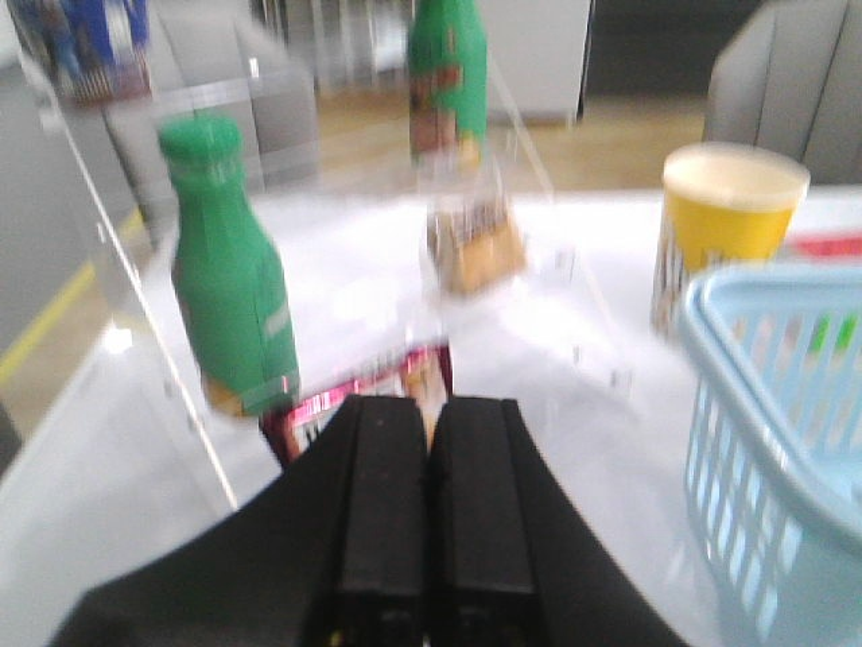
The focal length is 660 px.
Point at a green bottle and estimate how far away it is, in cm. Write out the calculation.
Pixel: (229, 275)
Edges: (188, 117), (262, 412)
Size in the image = √((262 - 188)² + (412 - 117)²) = 304 px
True size ≈ 18.9 cm
Depth = focal length · true size / size in the image = 660 · 18.9 / 304 = 41.0 cm
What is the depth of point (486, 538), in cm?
7.8
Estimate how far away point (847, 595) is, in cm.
30.9
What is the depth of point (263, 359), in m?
0.42
